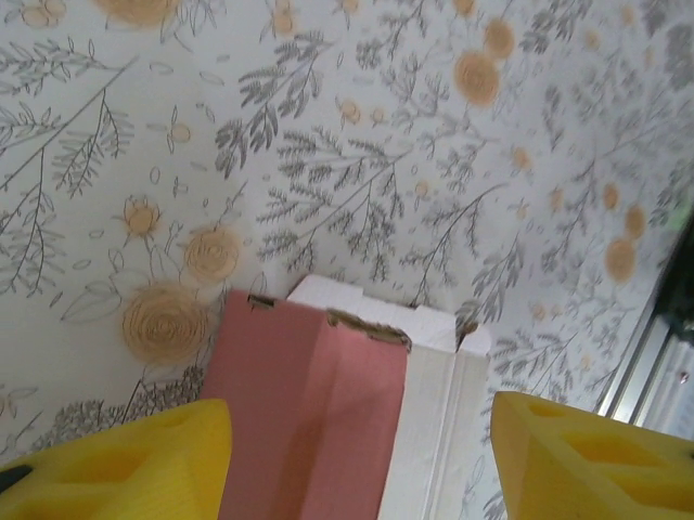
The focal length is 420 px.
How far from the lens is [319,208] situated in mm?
248

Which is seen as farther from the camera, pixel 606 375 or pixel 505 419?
pixel 606 375

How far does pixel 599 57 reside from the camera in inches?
14.08

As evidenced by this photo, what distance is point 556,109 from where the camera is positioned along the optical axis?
1.096ft

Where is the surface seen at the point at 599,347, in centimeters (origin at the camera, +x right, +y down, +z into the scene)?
(20.6, 7.2, 34.8)

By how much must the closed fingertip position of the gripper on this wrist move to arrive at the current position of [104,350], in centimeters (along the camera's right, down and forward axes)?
(-12.0, 0.9, 10.7)

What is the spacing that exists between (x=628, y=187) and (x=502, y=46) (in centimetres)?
17.3

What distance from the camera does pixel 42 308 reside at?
0.626 ft

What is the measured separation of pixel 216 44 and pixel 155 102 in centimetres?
4.7

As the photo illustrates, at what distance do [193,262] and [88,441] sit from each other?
153mm

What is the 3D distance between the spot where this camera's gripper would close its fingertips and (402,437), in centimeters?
19.2

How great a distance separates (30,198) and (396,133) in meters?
0.20

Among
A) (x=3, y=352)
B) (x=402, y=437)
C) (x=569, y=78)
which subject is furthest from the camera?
(x=569, y=78)

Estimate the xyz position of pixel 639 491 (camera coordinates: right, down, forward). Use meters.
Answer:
(0.041, 0.032, 0.059)

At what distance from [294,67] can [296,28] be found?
0.02m

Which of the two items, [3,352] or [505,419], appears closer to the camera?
[505,419]

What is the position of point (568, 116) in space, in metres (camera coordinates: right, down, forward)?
(0.177, -0.117, 0.339)

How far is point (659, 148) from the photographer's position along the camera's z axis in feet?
1.28

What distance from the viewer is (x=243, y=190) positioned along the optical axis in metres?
0.23

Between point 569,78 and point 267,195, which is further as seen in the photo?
point 569,78

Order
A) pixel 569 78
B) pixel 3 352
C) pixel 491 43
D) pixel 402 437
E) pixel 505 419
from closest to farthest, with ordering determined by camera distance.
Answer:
pixel 505 419 < pixel 3 352 < pixel 402 437 < pixel 491 43 < pixel 569 78

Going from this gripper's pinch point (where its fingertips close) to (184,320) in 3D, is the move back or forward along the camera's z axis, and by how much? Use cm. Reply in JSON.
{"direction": "forward", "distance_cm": 12.2}

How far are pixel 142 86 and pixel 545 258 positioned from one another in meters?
0.29

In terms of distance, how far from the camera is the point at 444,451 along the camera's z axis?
279 millimetres

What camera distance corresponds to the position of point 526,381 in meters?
0.31

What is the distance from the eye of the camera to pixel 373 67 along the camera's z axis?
0.873 feet

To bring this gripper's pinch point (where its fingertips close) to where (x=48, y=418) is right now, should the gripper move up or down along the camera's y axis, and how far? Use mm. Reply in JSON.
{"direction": "down", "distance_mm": 38}
